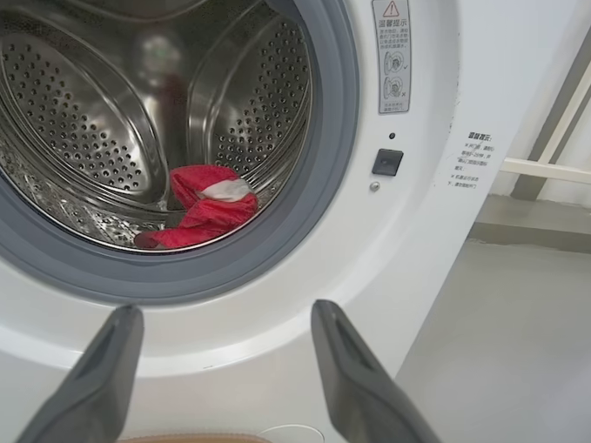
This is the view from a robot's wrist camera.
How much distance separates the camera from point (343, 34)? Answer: 300 millimeters
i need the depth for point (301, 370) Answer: 441 millimeters
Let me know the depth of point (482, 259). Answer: 1268 millimeters
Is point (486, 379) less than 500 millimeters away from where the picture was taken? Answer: no
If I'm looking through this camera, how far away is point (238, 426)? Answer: 468 millimeters
